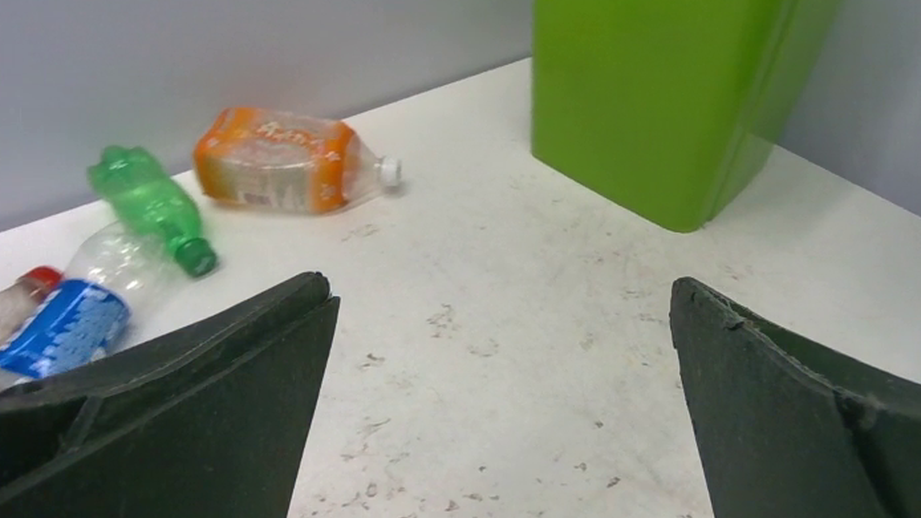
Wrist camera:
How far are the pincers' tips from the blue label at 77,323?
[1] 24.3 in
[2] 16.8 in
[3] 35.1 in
2
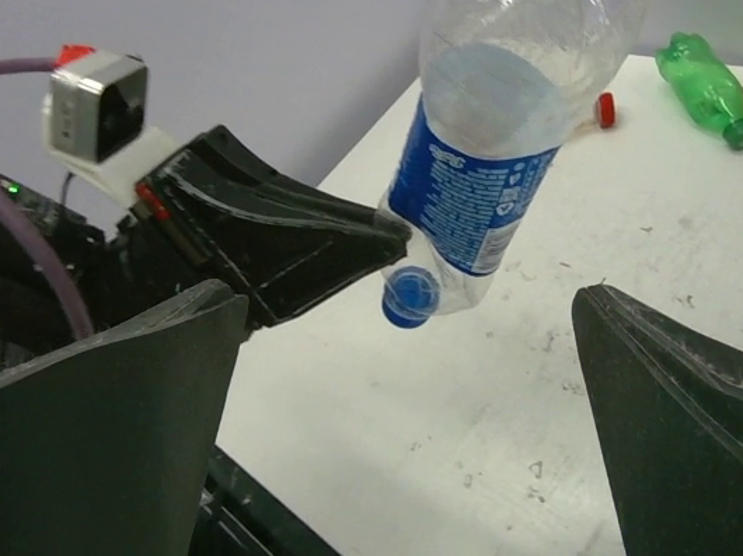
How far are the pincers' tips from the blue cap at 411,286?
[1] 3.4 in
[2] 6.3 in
2
